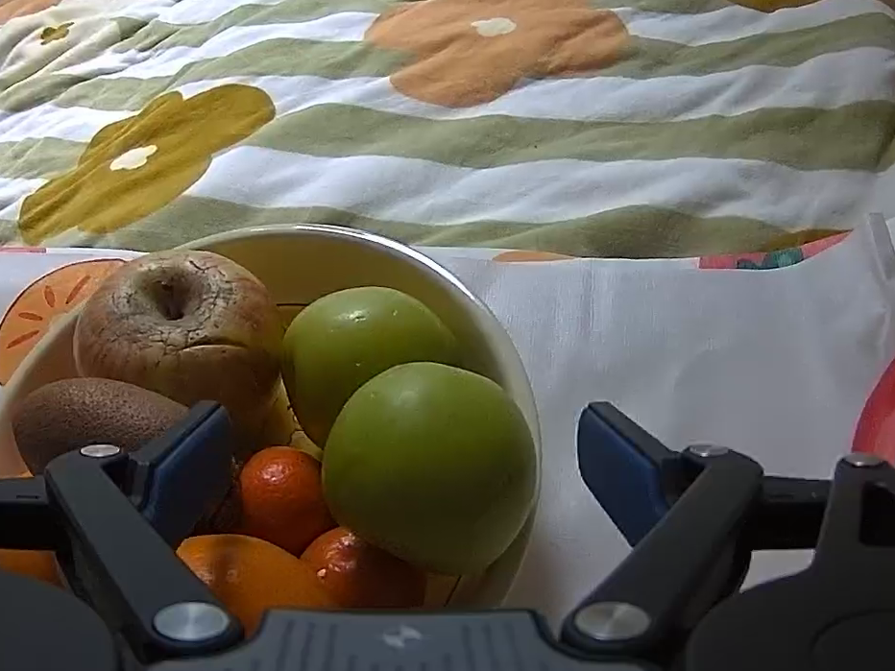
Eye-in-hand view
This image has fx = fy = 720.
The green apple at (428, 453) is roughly fifty-two millimetres across.
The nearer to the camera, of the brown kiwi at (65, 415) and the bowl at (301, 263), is the brown kiwi.
